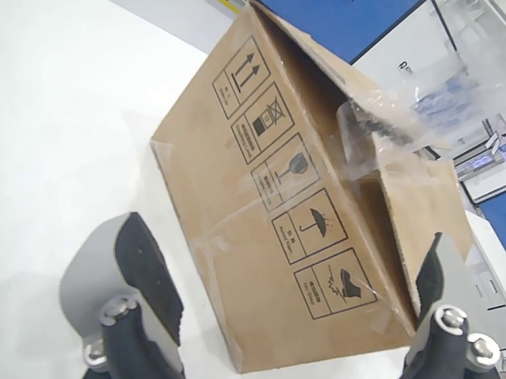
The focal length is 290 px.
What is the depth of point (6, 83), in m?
0.205
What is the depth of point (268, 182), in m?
0.194
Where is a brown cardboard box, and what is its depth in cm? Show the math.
Position in the image: (302, 265)
Endpoints: (246, 8), (375, 350)
Apparent span = sqrt((375 - 246)^2 + (350 - 8)^2) = 366 px
Physical span: about 23.1 cm
Depth = focal length * physical span / apparent span = 290 * 23.1 / 366 = 18.3 cm
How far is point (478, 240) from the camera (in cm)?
135.4
